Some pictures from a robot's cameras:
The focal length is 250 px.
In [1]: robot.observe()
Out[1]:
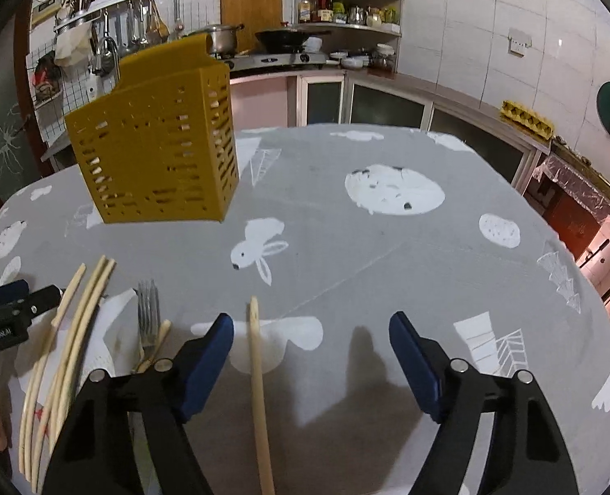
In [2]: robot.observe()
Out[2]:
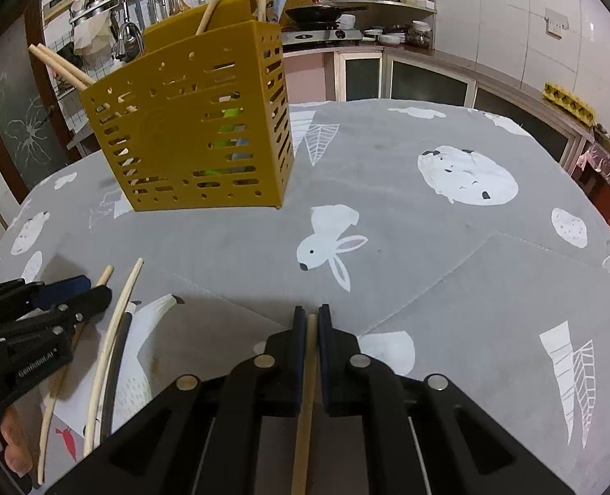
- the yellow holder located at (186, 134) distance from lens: 0.145m
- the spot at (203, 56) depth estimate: 0.105m
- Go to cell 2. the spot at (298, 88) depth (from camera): 1.035m
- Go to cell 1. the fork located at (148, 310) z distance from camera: 0.148m
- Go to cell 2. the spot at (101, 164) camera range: 0.292m
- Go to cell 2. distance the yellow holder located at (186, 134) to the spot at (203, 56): 0.056m
